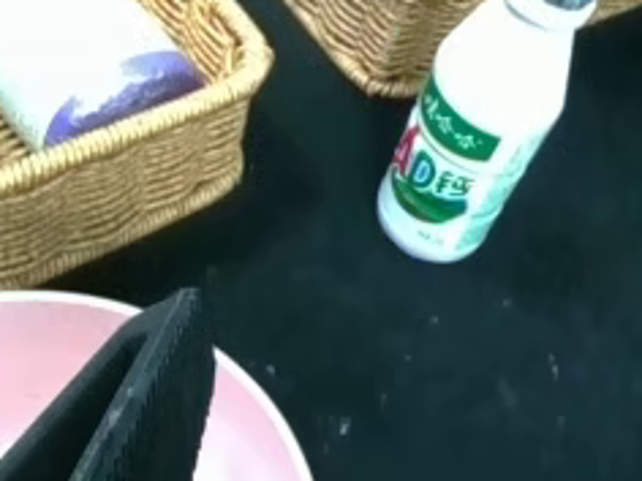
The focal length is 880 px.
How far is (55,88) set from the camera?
0.328 metres

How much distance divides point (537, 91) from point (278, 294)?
0.129 meters

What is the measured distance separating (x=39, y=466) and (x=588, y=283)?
0.344 m

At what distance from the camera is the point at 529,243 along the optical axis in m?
0.404

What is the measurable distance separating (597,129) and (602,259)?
87mm

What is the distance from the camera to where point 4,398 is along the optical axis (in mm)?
278

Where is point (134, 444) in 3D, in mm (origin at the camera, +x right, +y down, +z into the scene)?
(-19, 21, 92)

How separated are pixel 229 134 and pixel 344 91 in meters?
0.103

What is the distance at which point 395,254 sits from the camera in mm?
383

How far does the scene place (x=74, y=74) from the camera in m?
0.328

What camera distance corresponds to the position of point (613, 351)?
0.377 m

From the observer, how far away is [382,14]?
0.408 metres

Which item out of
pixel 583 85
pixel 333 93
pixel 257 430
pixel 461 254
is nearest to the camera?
pixel 257 430

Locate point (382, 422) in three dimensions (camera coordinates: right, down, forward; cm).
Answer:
(2.4, 7.0, 33.4)

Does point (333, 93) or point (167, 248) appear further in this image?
point (333, 93)

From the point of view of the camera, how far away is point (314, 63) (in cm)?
44.0

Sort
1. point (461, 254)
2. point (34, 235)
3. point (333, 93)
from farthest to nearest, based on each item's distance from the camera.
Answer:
1. point (333, 93)
2. point (461, 254)
3. point (34, 235)

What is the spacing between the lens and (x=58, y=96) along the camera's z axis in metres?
0.327

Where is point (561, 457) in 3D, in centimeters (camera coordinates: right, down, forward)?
(9.7, 8.8, 34.0)

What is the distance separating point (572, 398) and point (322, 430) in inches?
4.32

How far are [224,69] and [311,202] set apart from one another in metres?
0.069

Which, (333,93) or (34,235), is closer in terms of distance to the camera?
(34,235)
